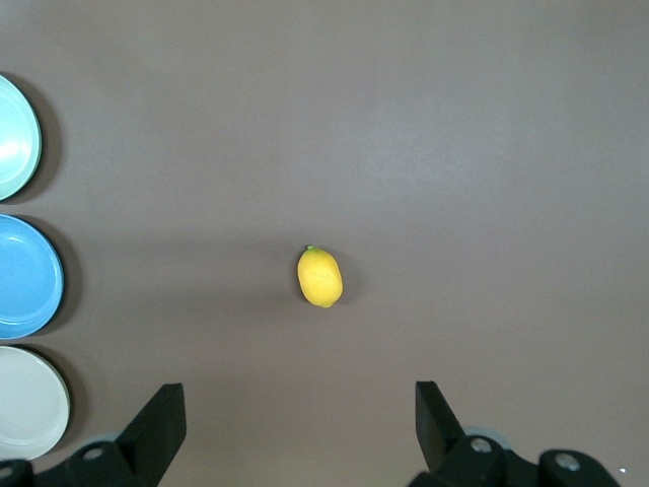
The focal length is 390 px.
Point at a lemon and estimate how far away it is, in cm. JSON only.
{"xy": [318, 273], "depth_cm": 55.0}
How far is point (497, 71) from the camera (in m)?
0.561
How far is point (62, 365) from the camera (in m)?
0.643
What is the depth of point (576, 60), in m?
0.555
